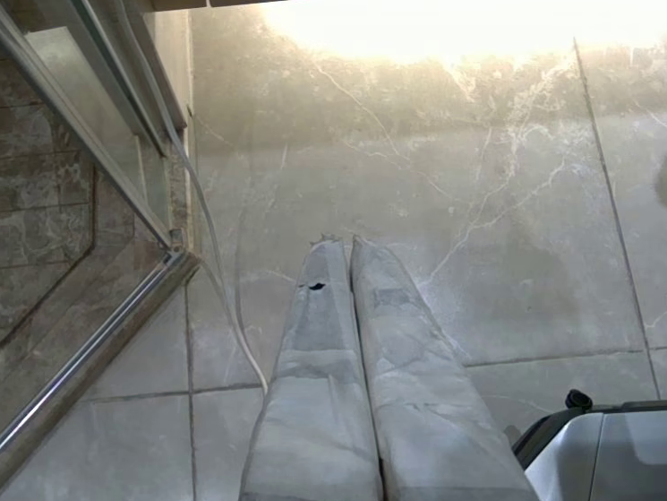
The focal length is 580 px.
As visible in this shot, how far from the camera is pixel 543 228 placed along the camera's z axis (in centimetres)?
80.1

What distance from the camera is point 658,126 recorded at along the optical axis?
2.801 feet

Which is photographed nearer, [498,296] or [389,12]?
[498,296]

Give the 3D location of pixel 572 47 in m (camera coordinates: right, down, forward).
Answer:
(0.343, -0.292, 0.888)

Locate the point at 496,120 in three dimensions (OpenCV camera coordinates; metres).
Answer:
(0.225, -0.181, 0.848)

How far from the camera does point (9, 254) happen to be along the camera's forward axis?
0.735 metres

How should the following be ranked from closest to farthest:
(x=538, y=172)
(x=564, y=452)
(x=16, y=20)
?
(x=16, y=20) → (x=564, y=452) → (x=538, y=172)

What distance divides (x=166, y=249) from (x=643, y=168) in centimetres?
65.5

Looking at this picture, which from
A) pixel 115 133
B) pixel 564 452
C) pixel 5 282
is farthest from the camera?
pixel 5 282

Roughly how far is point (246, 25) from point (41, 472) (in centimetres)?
68.5

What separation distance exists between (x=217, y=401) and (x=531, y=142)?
1.824ft

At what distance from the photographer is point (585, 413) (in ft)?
1.595

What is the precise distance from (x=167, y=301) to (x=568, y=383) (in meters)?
0.524

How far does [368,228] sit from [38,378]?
17.60 inches

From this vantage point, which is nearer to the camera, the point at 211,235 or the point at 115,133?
the point at 115,133

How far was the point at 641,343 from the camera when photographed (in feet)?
2.486

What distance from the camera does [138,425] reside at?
0.693m

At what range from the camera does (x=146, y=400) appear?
703 mm

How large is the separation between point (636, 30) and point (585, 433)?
67.0 cm

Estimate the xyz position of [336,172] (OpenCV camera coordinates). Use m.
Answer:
(-0.002, -0.106, 0.817)

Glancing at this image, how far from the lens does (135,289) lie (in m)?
0.716

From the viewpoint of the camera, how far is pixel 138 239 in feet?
2.428

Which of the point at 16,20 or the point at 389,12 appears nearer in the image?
the point at 16,20
